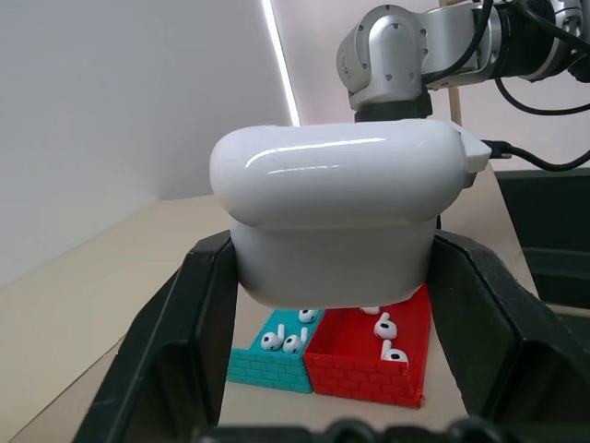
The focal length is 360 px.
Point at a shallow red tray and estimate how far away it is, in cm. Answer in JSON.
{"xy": [345, 366], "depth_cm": 22.3}
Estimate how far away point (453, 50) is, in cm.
26.8
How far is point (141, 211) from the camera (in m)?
0.87
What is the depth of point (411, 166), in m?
0.07
